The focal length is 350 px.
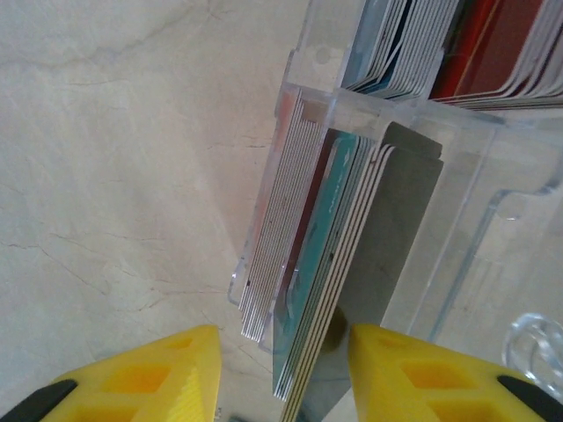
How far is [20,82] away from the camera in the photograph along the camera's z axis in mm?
213

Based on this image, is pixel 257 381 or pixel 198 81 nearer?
pixel 198 81

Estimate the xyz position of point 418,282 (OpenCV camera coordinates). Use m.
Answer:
(0.067, 0.034, 0.165)

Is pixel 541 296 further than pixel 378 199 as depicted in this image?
Yes

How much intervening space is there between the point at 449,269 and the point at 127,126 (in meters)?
0.185

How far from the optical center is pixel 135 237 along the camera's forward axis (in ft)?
0.685

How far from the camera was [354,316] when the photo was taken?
0.306 feet

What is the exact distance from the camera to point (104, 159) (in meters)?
0.205

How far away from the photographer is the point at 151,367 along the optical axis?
0.233 ft

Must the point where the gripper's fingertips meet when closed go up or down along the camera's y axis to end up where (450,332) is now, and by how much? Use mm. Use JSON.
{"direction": "down", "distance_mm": 23}

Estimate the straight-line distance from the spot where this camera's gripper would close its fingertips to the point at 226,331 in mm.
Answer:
118

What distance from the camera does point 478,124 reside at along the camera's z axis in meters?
0.146

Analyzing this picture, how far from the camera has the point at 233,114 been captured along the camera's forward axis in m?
0.177

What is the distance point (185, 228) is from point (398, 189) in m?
0.141

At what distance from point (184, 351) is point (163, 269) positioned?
141 mm

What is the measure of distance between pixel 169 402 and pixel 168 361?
1.4 cm

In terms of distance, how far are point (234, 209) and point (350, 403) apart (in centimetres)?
12.3

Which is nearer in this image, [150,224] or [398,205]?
[398,205]

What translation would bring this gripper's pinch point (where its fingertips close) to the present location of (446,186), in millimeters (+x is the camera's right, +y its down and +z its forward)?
(74, -46, 60)

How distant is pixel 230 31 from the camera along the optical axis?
169 millimetres

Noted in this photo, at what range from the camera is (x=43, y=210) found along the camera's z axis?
0.745 feet

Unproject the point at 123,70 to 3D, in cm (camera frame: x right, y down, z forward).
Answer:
(-8.6, -7.9, 19.1)

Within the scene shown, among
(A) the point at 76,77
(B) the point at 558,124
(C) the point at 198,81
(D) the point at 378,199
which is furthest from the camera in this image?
(A) the point at 76,77

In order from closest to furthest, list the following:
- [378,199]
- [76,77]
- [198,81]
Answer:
1. [378,199]
2. [198,81]
3. [76,77]

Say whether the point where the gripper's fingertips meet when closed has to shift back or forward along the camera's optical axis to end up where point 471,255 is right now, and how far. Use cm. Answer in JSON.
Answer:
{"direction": "forward", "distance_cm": 6.3}

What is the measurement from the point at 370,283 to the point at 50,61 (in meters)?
0.223

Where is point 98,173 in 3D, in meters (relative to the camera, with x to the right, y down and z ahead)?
(-0.108, -0.023, 0.208)
